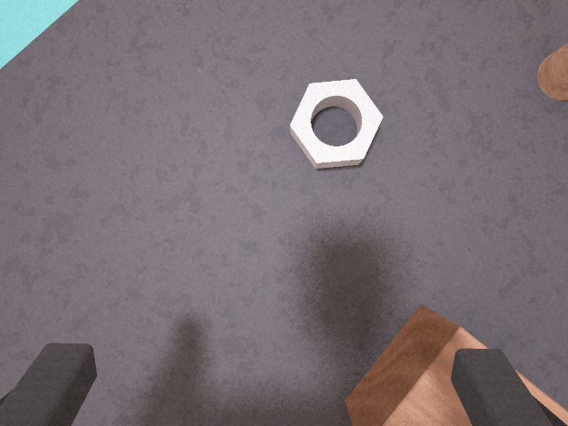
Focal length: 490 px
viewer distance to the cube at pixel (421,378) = 16 centimetres
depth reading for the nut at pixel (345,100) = 20 centimetres
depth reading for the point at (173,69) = 21 centimetres
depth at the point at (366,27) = 21 centimetres
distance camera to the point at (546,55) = 21 centimetres
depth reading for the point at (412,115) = 21 centimetres
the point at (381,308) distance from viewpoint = 21 centimetres
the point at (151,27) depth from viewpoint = 22 centimetres
